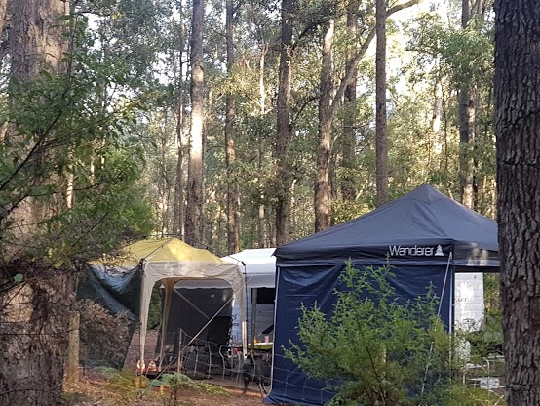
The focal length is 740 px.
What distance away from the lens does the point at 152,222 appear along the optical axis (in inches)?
402

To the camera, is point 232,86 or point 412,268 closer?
point 412,268

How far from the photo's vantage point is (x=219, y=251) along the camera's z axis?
49279 millimetres

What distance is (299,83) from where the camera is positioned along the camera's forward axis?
31.7 metres

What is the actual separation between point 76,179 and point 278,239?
62.5ft

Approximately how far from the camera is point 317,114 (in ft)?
105

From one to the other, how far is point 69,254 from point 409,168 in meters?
30.6

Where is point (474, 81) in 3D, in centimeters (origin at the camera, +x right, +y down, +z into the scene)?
(589, -348, 2139)

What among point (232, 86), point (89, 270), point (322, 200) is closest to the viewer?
point (89, 270)

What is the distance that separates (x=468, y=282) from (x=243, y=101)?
2073cm

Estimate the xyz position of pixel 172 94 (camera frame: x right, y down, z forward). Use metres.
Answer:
(-0.53, -0.58, 4.10)

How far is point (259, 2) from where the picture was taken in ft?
87.5

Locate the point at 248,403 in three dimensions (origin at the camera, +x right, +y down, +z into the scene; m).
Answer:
(-0.35, 3.14, 11.36)

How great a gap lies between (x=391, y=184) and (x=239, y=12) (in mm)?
10022

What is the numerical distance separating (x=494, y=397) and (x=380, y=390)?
12.9ft

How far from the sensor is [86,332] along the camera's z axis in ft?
19.4

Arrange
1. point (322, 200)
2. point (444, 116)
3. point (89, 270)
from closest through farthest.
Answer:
point (89, 270)
point (322, 200)
point (444, 116)

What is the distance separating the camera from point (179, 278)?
13.2 meters

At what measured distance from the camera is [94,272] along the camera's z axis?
521cm

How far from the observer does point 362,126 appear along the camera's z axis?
30.3 m

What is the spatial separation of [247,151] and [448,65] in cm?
1396

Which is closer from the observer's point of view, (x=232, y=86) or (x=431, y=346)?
(x=431, y=346)

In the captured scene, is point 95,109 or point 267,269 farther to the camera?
point 267,269
